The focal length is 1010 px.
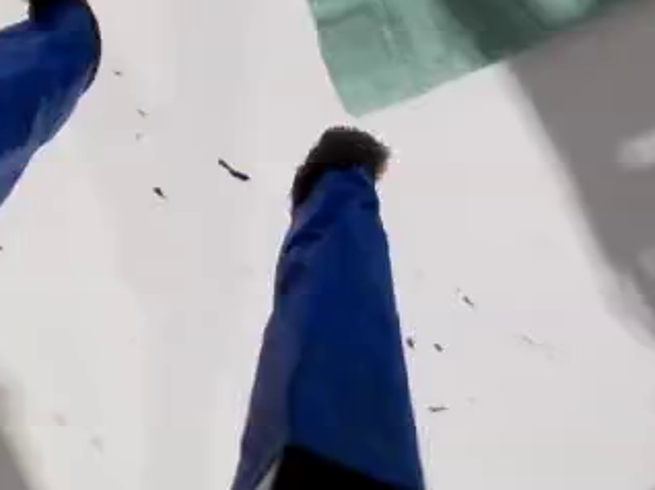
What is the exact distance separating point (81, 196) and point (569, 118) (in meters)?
0.162

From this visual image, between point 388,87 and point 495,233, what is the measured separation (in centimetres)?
5.0

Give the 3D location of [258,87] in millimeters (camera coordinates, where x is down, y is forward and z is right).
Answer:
(-44, 278, -19)

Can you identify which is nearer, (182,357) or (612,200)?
(612,200)

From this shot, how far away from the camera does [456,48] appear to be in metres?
0.249

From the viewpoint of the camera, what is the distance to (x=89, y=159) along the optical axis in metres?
0.318

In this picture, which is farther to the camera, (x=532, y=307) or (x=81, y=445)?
(x=81, y=445)

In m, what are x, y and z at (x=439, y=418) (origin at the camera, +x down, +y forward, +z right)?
(0.055, 0.322, 0.035)

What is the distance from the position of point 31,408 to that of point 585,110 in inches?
10.08

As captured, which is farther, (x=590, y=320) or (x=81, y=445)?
(x=81, y=445)

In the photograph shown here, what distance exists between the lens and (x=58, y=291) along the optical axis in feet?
1.175

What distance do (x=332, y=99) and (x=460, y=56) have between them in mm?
39

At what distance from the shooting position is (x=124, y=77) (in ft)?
0.965

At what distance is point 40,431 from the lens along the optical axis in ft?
1.329

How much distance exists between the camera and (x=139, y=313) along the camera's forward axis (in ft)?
1.144

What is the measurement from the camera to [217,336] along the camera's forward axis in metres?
0.340

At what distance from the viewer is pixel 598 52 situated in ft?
0.777

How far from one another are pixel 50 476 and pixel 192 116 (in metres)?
0.199

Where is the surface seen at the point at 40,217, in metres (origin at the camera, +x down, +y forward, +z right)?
(-0.009, 0.340, -0.098)

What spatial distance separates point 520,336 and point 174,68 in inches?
4.93

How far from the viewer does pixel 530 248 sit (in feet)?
0.901
